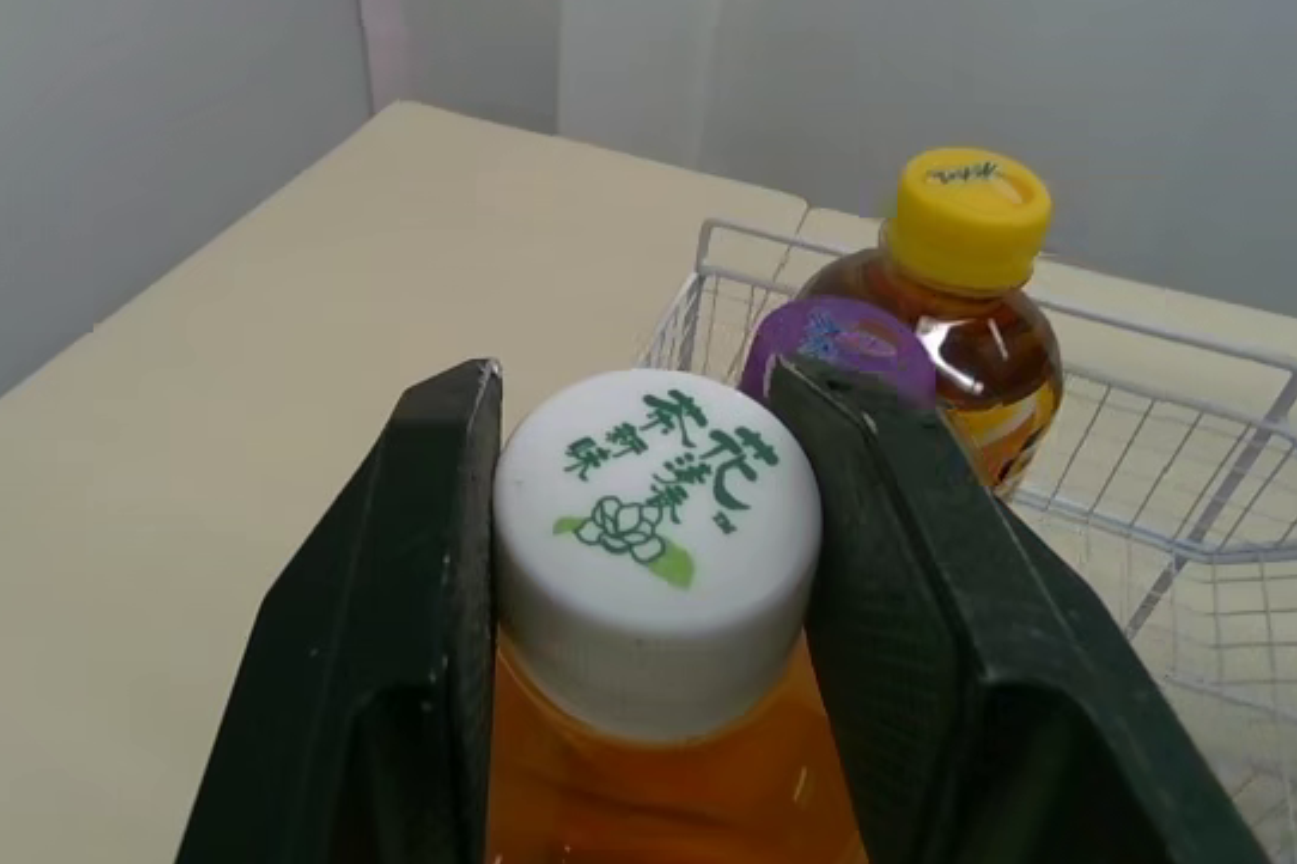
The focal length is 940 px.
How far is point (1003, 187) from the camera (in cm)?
19.7
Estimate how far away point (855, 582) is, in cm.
7.5
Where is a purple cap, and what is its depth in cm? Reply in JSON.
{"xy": [843, 331], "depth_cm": 20.4}
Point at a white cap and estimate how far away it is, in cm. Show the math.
Pixel: (656, 496)
Endpoints: (656, 372), (656, 740)
Span in the image = 740 - 372 = 368 px
Physical span ≈ 3.3 cm
Depth = focal length × physical span / span in the image = 940 × 3.3 / 368 = 8.4 cm
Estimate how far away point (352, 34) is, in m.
0.888
